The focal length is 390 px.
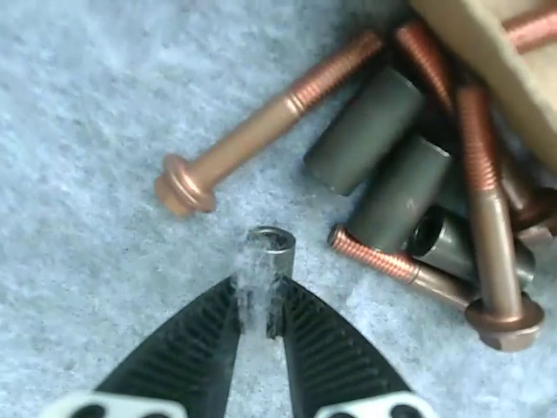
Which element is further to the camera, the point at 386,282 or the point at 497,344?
the point at 386,282

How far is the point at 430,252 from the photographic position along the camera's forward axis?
0.113 metres

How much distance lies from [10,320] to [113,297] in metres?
0.042

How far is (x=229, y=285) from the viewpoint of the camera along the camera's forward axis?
0.365ft

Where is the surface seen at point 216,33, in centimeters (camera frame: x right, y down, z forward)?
(-1.9, -4.6, 10.2)

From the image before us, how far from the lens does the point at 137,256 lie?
0.429ft

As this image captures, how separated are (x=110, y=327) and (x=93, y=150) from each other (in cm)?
6.7

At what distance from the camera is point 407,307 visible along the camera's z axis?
5.36 inches

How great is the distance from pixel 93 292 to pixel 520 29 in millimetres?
149

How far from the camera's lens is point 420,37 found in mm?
96

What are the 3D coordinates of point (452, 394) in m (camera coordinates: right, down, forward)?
(0.062, 0.071, 0.150)

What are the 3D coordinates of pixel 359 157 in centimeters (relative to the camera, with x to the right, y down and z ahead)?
(1.8, -1.3, 10.1)

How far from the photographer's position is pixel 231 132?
0.107 metres

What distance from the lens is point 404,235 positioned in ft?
0.362

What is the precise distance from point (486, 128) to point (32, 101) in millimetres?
123

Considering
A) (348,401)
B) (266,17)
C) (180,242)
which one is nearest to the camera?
(348,401)

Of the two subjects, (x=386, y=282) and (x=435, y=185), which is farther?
(x=386, y=282)

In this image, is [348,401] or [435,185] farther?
[435,185]

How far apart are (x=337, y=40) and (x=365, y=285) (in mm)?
77

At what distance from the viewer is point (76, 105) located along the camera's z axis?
11.1 cm

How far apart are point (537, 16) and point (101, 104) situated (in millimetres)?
114

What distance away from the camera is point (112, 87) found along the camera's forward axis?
0.109 meters

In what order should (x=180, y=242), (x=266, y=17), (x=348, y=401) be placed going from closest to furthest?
1. (x=348, y=401)
2. (x=266, y=17)
3. (x=180, y=242)
